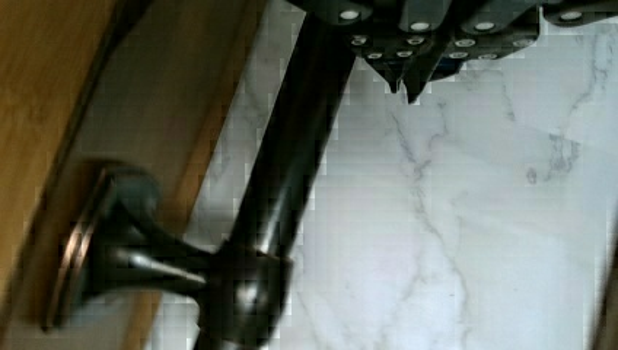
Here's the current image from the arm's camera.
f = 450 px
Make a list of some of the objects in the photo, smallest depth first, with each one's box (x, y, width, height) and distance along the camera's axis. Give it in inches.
- dark bronze handle: [44, 16, 310, 334], 5.2 in
- wooden cabinet: [0, 0, 265, 350], 5.9 in

